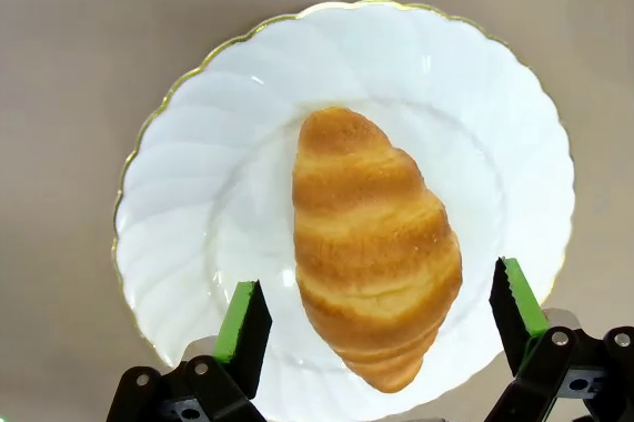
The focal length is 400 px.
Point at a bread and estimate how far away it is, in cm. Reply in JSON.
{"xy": [372, 245], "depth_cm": 13.9}
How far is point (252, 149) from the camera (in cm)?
15.2
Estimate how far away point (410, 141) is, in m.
0.166
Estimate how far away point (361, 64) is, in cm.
14.9
